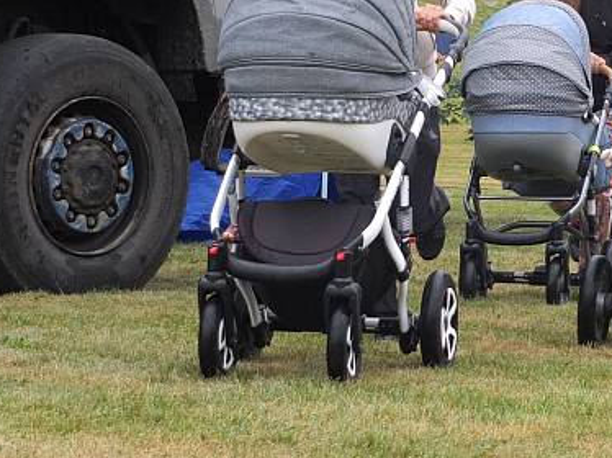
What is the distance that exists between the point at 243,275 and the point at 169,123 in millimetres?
5958

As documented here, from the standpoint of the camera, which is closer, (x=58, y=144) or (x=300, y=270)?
(x=300, y=270)

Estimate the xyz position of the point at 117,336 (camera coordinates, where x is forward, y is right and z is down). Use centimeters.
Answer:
(1497, -71, 40)

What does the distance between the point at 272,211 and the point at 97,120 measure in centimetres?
503

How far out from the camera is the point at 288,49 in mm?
12509

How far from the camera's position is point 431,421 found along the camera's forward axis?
11.2 meters

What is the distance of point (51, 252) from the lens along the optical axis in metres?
17.7

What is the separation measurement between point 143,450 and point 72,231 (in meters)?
7.60

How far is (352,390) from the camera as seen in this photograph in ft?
40.3

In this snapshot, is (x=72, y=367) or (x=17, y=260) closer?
(x=72, y=367)

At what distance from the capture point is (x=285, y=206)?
43.1ft

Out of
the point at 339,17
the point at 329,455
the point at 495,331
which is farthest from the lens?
the point at 495,331

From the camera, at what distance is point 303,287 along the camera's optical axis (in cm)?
1280

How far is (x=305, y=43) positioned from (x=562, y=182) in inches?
259

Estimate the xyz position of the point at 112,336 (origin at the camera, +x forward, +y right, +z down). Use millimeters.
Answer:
(14968, -729, 403)

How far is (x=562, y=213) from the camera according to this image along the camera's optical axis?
19.9 m

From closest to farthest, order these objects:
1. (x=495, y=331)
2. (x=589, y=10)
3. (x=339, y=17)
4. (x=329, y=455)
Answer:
(x=329, y=455) → (x=339, y=17) → (x=495, y=331) → (x=589, y=10)

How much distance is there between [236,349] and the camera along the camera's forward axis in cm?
1316

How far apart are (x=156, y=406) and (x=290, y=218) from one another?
5.42 feet

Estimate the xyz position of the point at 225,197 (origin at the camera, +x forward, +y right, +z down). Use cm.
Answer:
(1304, -27, -10)

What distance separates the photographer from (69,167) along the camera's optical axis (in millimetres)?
17925

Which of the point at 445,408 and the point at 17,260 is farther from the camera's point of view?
the point at 17,260

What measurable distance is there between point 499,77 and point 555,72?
0.93 feet
